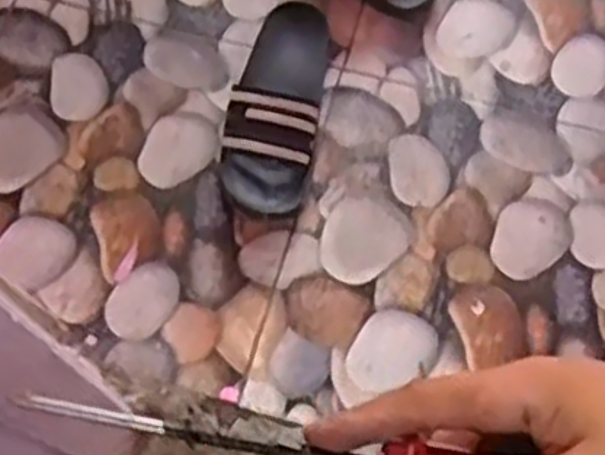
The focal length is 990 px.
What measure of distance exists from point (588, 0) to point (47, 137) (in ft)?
2.125

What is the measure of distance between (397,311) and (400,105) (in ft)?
0.805

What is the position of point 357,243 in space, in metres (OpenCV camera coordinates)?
(0.059, 0.017, 1.068)

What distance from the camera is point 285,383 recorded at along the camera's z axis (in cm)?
101.2

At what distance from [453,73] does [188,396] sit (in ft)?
1.521

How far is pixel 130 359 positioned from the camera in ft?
3.398

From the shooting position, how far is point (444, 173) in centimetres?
108.4

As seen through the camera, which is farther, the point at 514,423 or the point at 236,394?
the point at 236,394

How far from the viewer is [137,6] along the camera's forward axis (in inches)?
46.06

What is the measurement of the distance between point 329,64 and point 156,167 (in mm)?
230

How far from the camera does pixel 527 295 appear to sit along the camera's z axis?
103.3 centimetres

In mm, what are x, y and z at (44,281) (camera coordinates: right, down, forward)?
(-269, 56, 1064)

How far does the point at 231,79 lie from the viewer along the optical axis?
1.139m

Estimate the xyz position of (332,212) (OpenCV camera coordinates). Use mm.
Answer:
(33, -16, 1084)

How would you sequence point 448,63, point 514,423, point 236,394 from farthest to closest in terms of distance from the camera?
point 448,63
point 236,394
point 514,423

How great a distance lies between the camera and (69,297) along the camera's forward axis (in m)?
1.052

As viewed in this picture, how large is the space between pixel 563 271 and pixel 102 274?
485 mm

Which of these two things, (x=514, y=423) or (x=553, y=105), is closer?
(x=514, y=423)

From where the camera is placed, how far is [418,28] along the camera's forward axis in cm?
115.8

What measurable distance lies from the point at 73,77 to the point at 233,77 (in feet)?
0.600

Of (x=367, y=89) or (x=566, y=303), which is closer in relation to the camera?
(x=566, y=303)

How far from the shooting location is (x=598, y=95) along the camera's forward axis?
3.667 ft

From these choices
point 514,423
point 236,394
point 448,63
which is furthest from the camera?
point 448,63
